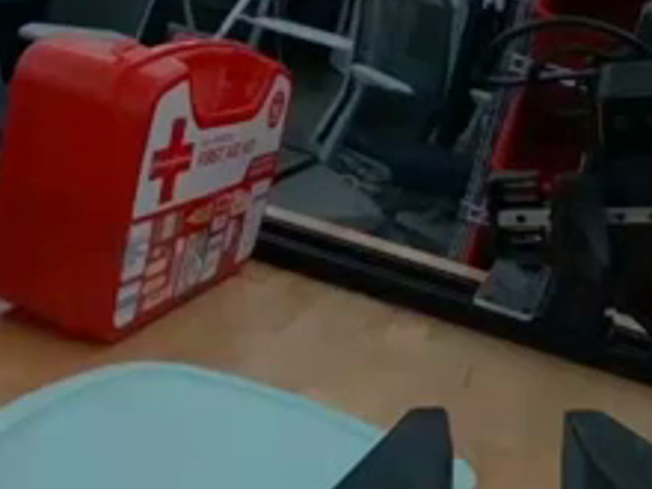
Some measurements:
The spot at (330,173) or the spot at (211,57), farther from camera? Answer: The spot at (330,173).
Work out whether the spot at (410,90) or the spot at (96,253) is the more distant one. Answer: The spot at (410,90).
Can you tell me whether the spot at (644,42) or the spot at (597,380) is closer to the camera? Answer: The spot at (644,42).
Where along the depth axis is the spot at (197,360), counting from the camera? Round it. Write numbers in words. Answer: Fifty-nine centimetres.
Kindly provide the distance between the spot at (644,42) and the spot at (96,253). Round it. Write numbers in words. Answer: Thirty-seven centimetres.
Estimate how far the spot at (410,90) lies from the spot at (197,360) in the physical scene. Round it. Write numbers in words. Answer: Two hundred ninety-nine centimetres.
